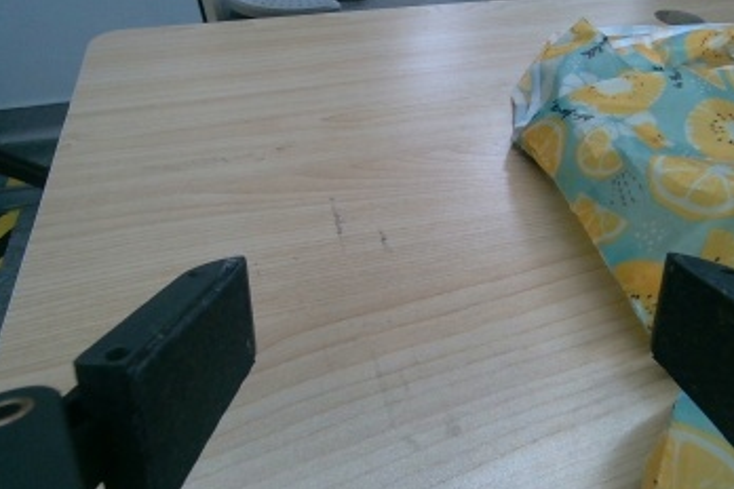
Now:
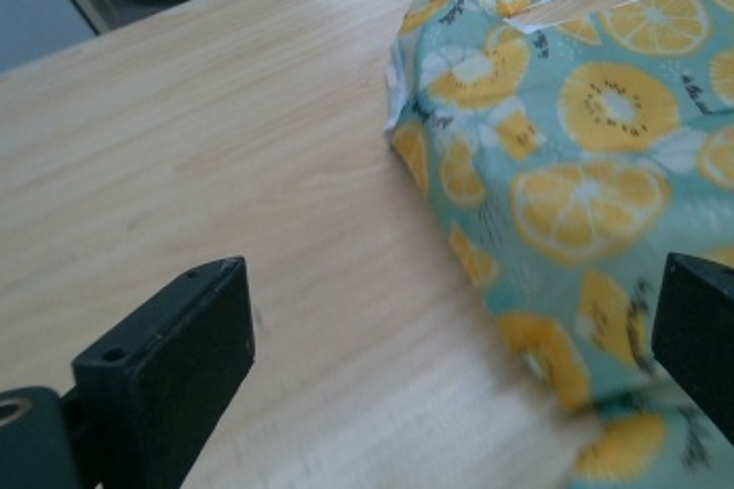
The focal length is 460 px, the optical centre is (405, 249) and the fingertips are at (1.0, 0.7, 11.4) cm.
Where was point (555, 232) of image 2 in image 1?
[690, 194]
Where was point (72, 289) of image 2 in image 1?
[221, 182]
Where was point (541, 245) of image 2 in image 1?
[673, 204]
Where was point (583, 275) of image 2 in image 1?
[710, 229]
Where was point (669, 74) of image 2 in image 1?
out of view
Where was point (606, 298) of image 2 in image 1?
[729, 250]
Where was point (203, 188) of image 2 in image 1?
[345, 138]
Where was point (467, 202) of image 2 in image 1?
[602, 173]
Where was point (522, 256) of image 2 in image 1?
[651, 214]
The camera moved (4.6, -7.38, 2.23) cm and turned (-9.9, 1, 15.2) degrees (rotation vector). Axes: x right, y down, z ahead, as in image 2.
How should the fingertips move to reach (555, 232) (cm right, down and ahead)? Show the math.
Match in image 1: (690, 194)
Lens distortion: small
Corrected for the turn = (690, 194) rotated by (9.9, -1, -15.2) degrees = (657, 37)
Shift in y = 37 - 232 = -195 px
Pixels from centre = 37 - 249 = -212 px
Depth = (focal length * move down - pixels from centre * move ahead) / shift = (460 * (-7.38) - (-212) * 2.23) / (-195) = (-3394.8 - (-472.76)) / (-195) = -2922.04 / (-195) = 15.0 cm
Right of the camera = (x - centre x) * depth / focal length = (555 - 405) * 15.0 / 460 = 4.9 cm
Down from the camera = (y - centre y) * depth / focal length = (232 - 249) * 15.0 / 460 = -0.6 cm
From the fingertips = (right, down, depth) - fingertips = (4.9, -0.6, 15.0) - (1.0, 0.7, 11.4) = (3.9, -1.3, 3.6) cm
Between the fingers? no
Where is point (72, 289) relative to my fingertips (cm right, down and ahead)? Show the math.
Match in image 1: (221, 182)
Lens distortion: small
Corrected for the turn = (221, 182) rotated by (9.9, -1, -15.2) degrees = (183, 153)
Shift in y = 153 - 289 = -136 px
Pixels from centre = 153 - 249 = -96 px
Depth = (focal length * move down - pixels from centre * move ahead) / shift = (460 * (-7.38) - (-96) * 2.23) / (-136) = (-3394.8 - (-214.08)) / (-136) = -3180.72 / (-136) = 23.4 cm
Right of the camera ≈ -17.1 cm
Down from the camera ≈ 2.1 cm
From the fingertips = (right, down, depth) - fingertips = (-17.1, 2.1, 23.4) - (1.0, 0.7, 11.4) = (-18.1, 1.4, 12.0) cm
Between the fingers? no
